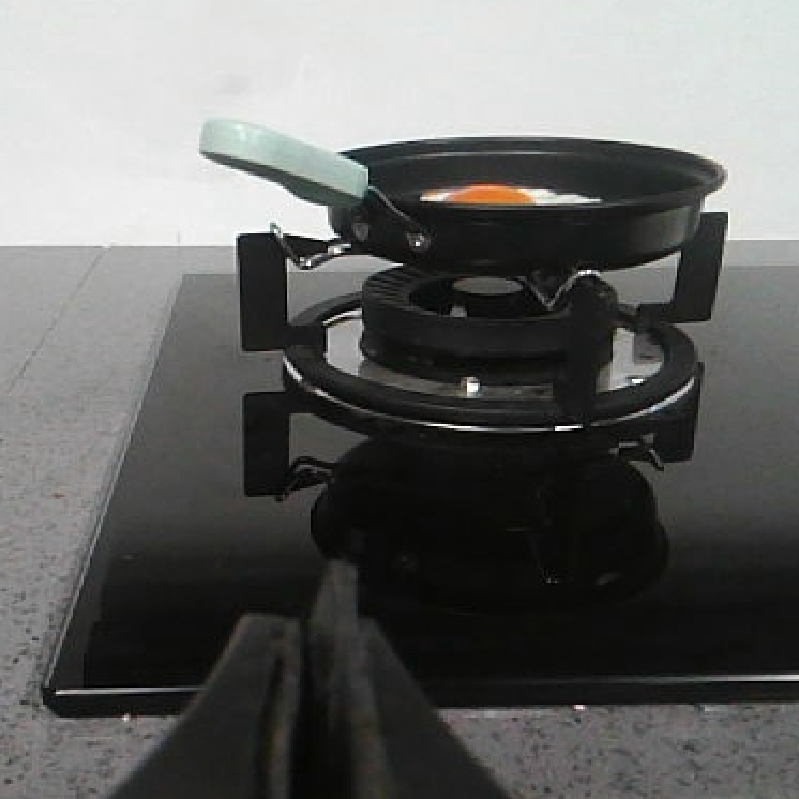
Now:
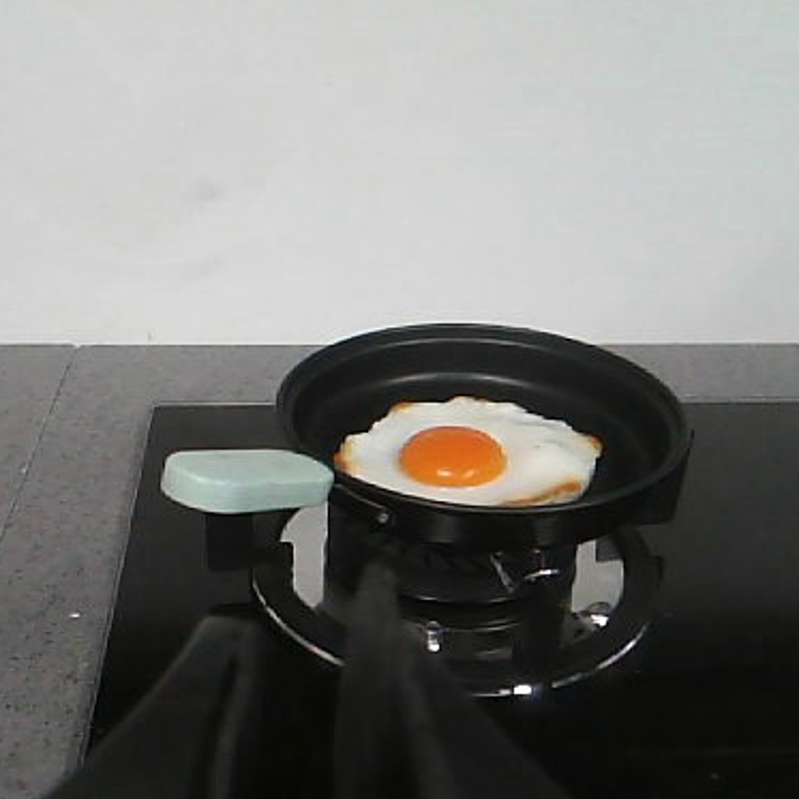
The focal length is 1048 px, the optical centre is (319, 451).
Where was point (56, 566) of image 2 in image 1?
[89, 371]
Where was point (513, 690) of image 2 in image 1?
[553, 428]
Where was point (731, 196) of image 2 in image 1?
[751, 80]
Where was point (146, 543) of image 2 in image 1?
[179, 355]
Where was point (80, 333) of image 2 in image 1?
[110, 235]
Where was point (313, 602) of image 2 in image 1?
[350, 369]
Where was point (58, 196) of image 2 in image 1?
[90, 89]
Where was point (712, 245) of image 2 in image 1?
[735, 133]
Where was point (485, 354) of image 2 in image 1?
[514, 168]
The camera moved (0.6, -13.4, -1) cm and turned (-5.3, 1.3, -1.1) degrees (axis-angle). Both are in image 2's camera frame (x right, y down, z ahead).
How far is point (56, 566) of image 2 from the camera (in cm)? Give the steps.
Same point in image 1: (89, 371)
Lens distortion: small
Without the rotation = (89, 371) rotated by (5.3, -1.3, 1.1) degrees = (64, 267)
Disparity in y = 267 - 566 = -299 px
Pixels from centre = 267 - 451 = -184 px
Depth = (focal length * move down - pixels from centre * move ahead) / disparity = (1048 * (-13.4) - (-184) * (-1)) / (-299) = (-14043.2 - 184) / (-299) = -14227.2 / (-299) = 47.6 cm
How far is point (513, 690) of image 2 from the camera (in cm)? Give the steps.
Same point in image 1: (553, 428)
Lens distortion: small
Without the rotation = (553, 428) rotated by (5.3, -1.3, 1.1) degrees = (531, 335)
Disparity in y = 335 - 690 = -355 px
Pixels from centre = 335 - 451 = -116 px
Depth = (focal length * move down - pixels from centre * move ahead) / disparity = (1048 * (-13.4) - (-116) * (-1)) / (-355) = (-14043.2 - 116) / (-355) = -14159.2 / (-355) = 39.9 cm
